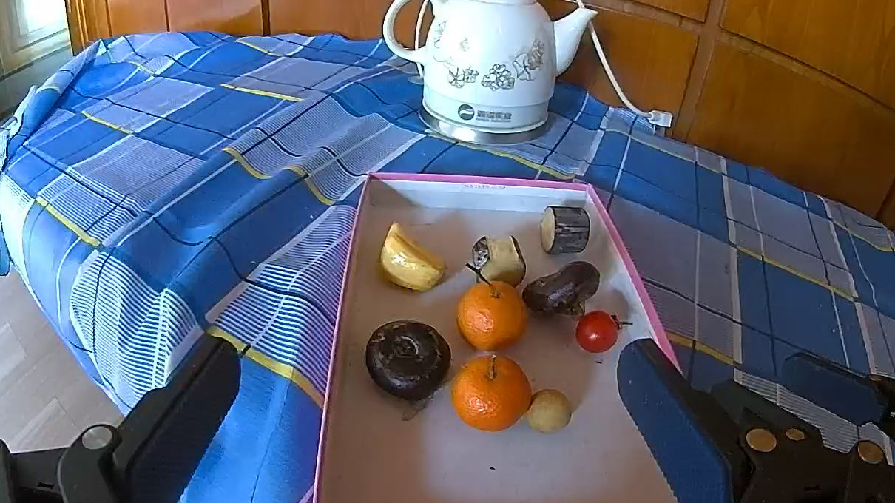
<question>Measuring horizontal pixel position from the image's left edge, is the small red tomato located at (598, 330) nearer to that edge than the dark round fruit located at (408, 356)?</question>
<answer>No.</answer>
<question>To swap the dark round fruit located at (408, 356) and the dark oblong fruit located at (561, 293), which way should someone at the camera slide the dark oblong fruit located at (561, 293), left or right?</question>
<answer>Left.</answer>
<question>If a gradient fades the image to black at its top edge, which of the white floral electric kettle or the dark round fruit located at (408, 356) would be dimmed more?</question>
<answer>The white floral electric kettle.</answer>
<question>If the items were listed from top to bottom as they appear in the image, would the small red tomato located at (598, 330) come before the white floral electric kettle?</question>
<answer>No.</answer>
